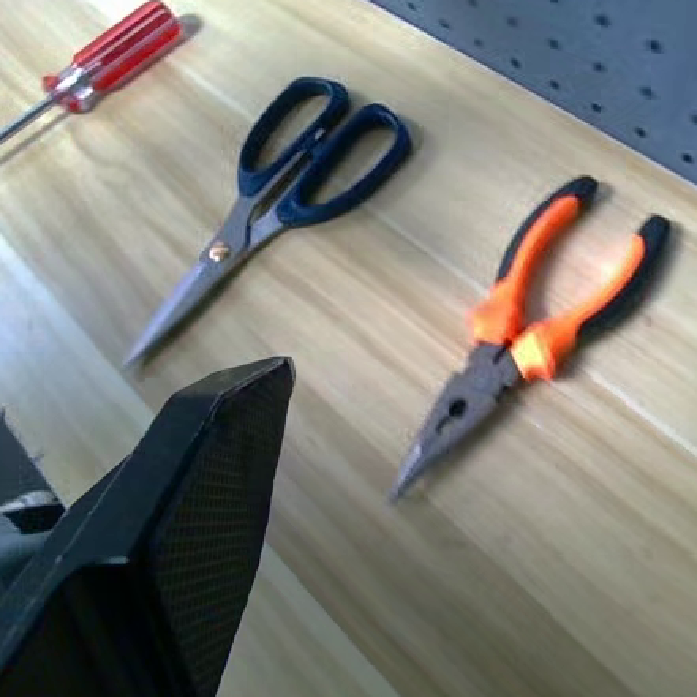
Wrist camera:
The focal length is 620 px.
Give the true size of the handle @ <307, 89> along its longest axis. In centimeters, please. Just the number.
7.4
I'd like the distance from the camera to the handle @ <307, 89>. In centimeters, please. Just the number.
33.0
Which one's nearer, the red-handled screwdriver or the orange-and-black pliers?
orange-and-black pliers
